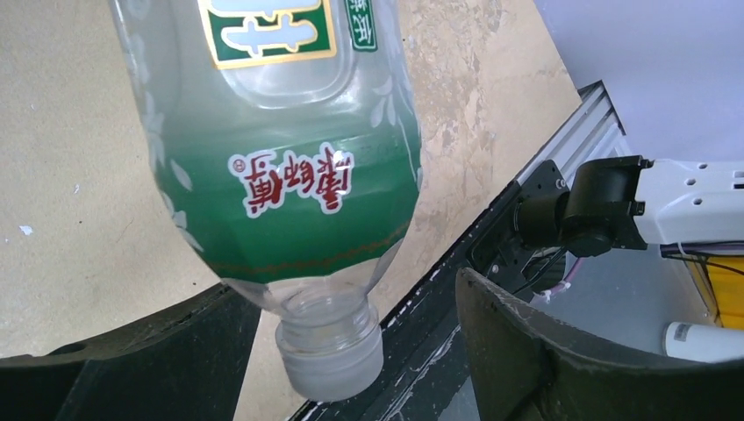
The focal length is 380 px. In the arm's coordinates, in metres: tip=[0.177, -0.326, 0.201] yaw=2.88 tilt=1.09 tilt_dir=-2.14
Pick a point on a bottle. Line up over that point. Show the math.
Bottle: at (269, 78)
Spot straight below the gripper: (253, 275)
Offset right in the picture ≈ -0.055 m (as if seen from straight overhead; perspective puts the point's pixel right of the landing spot)
Offset up in the picture ≈ 0.034 m
Picture right, in the arm's axes = (cos(yaw), sin(yaw)) = (cos(2.88), sin(2.88)) = (-0.966, 0.259)
Picture up, in the arm's axes = (-sin(yaw), cos(yaw)) = (-0.259, -0.966)
Move = offset right × picture right + offset up × picture up = -0.055 × (-0.966, 0.259) + 0.034 × (-0.259, -0.966) = (0.044, -0.047) m
Target = tip + move = (0.177, -0.326) + (0.044, -0.047) = (0.221, -0.373) m
Distance to move = √(0.044² + (-0.047)²) = 0.064 m
Lined up before the move (within 0.02 m)? 0.064 ≥ 0.02, so no
